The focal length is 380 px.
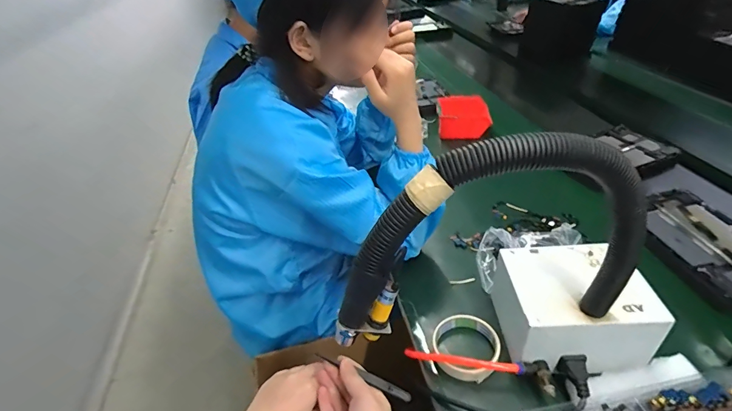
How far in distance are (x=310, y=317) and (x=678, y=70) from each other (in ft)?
4.470

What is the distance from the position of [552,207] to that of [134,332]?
1.449 metres

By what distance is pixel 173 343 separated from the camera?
1.307 metres

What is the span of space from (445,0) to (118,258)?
2.238 m

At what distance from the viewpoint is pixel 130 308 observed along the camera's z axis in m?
1.485

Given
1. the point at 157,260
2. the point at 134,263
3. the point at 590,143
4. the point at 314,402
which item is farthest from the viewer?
the point at 134,263

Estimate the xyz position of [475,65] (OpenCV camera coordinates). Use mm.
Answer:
(523, -671, 1817)

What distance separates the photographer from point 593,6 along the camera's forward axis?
4.060 feet

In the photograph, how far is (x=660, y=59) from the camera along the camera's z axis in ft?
4.046

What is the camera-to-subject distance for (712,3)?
3.521 feet

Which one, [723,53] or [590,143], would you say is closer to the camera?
[590,143]

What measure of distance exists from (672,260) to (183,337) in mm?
1373

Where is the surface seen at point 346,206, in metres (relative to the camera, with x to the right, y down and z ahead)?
(-0.029, 0.001, 0.571)

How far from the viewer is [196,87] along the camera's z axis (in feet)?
2.810

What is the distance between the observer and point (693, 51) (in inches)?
45.88

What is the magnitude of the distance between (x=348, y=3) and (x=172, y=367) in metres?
1.244

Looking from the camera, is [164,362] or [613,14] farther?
[613,14]

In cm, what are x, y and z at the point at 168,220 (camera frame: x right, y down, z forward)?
(-99.8, 7.8, 192.2)

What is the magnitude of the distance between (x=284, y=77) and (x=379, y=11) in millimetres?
158

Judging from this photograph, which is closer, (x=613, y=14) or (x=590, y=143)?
(x=590, y=143)

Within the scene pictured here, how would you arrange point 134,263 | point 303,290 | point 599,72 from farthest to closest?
point 134,263 → point 599,72 → point 303,290

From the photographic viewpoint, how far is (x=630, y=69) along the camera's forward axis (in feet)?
4.263

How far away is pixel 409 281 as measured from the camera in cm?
61.4
